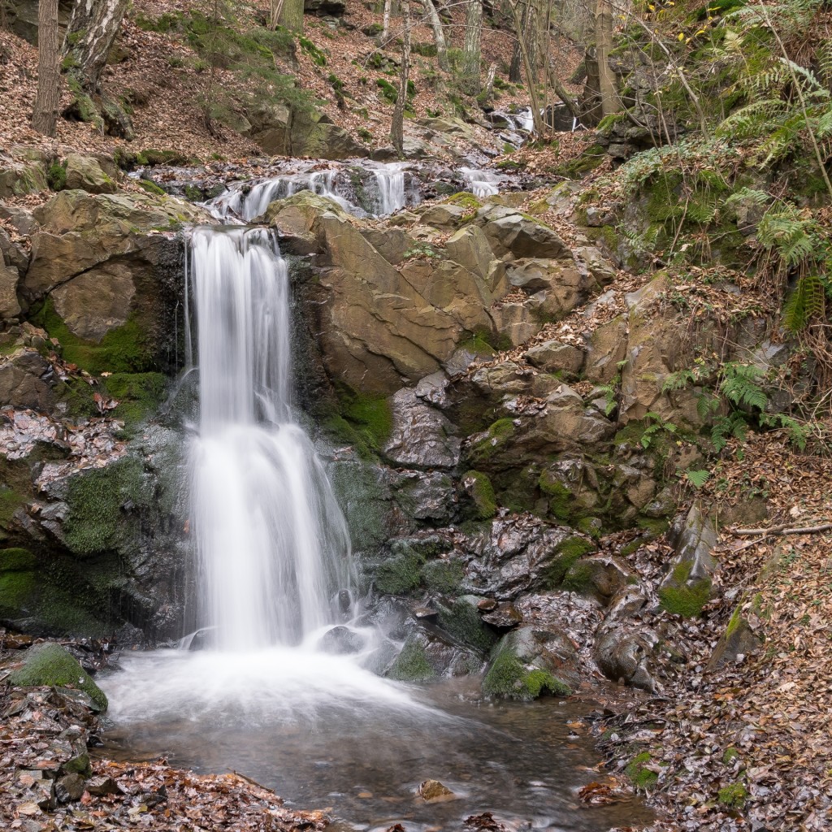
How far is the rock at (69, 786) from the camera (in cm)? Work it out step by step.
Endpoints: (54, 787), (84, 787)
Actual span ≈ 19.0 cm
Span in the image = 84 - 54 = 30 px
Focal length ≈ 710 px
Depth = focal length * actual span / span in the image = 710 * 19.0 / 30 = 449.7 cm
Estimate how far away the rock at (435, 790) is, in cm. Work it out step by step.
Endpoints: (417, 792), (453, 793)
Actual span ≈ 26.0 cm
Span in the image = sqrt((453 - 417)^2 + (793 - 792)^2) = 36 px
Depth = focal length * actual span / span in the image = 710 * 26.0 / 36 = 512.8 cm
